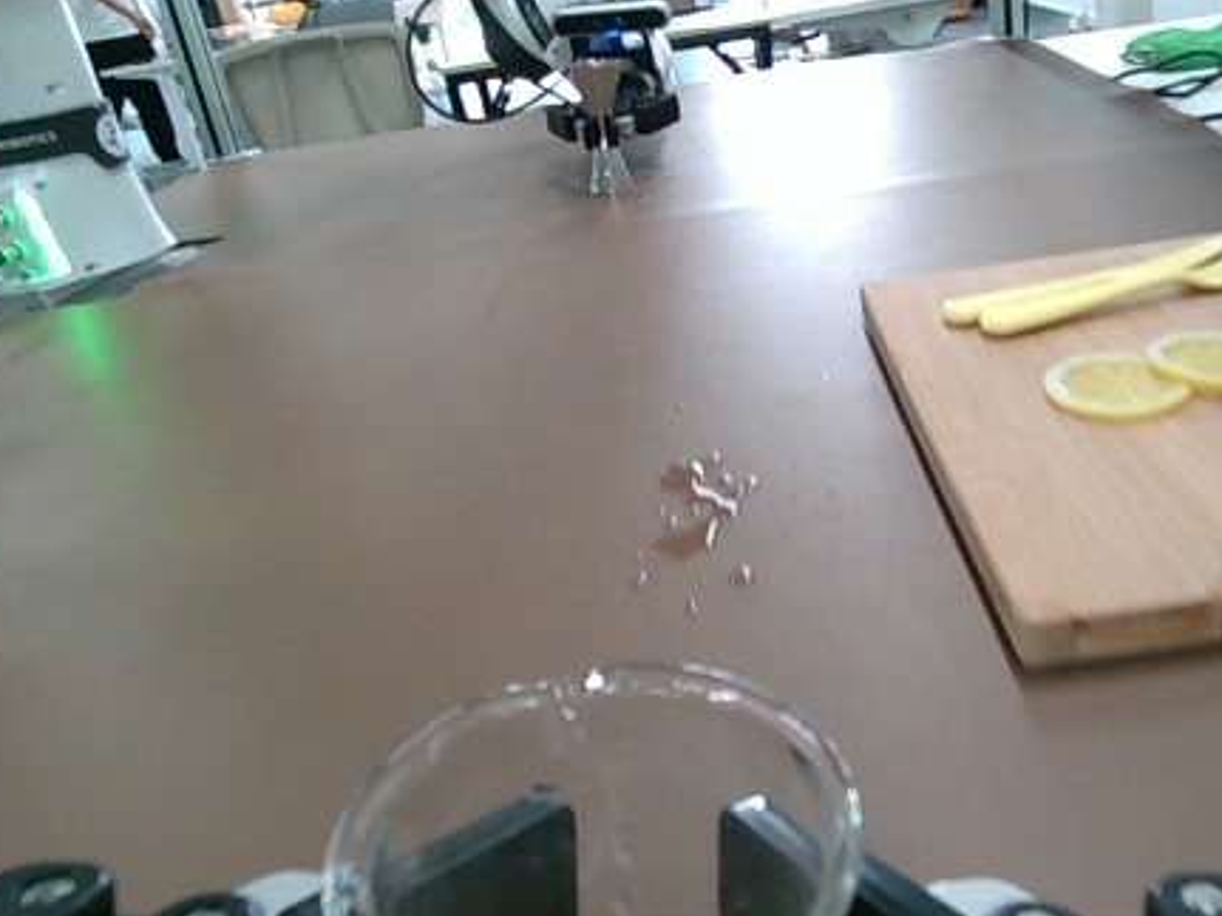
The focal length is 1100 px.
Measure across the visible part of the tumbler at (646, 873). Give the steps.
Physical size ≈ 5.4 cm
Edges: (324, 873), (857, 873)
Apparent size = 857 - 324 = 533 px
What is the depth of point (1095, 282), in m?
0.551
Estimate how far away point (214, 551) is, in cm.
47.4
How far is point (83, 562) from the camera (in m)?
0.480
